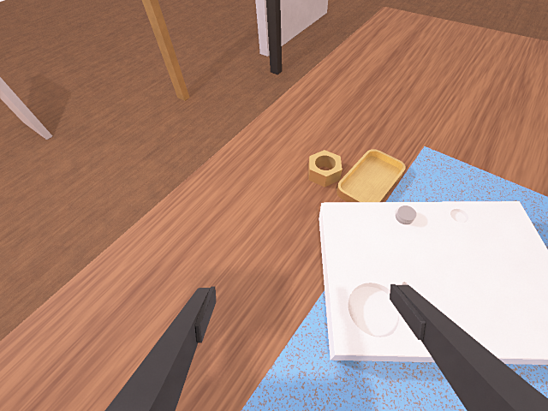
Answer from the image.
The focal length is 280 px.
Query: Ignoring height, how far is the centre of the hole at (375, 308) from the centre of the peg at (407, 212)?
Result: 8.3 cm.
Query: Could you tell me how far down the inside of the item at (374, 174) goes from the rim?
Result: 0.8 cm.
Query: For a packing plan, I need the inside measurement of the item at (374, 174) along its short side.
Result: 3.8 cm.
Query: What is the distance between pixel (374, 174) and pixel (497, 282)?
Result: 14.0 cm.
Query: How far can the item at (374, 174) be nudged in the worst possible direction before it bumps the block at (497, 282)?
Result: 0.7 cm.
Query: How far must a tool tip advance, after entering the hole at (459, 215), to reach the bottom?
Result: 0.3 cm.
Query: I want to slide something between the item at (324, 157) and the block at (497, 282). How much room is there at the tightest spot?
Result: 3.9 cm.
